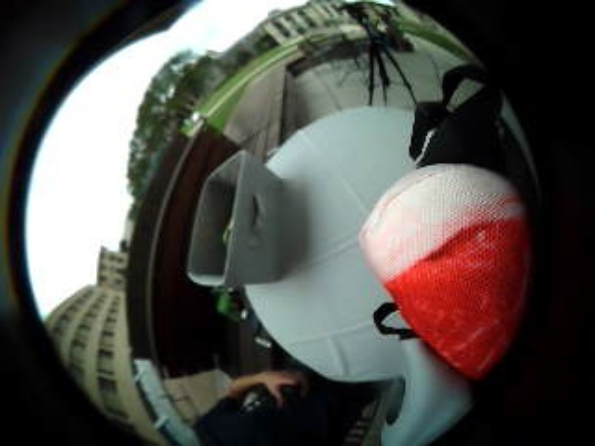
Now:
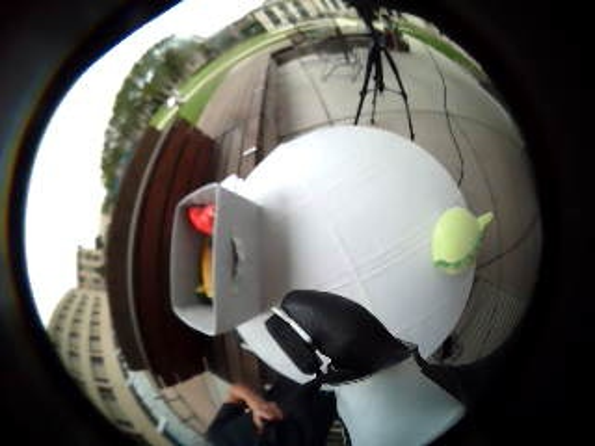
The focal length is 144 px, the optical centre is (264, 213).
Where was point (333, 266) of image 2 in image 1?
[354, 220]
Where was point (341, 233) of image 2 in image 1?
[357, 187]
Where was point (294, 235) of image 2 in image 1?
[312, 197]
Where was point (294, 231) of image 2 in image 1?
[312, 193]
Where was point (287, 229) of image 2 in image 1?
[305, 193]
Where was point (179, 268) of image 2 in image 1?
[201, 237]
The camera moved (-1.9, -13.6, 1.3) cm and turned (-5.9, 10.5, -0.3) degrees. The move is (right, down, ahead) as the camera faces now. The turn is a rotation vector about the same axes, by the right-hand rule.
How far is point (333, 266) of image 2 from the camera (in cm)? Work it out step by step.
Match in image 1: (354, 220)
Lens distortion: too large to triangulate
Depth ≈ 29.8 cm
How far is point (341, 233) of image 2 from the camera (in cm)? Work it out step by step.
Match in image 1: (357, 187)
Lens distortion: too large to triangulate
Depth ≈ 30.4 cm
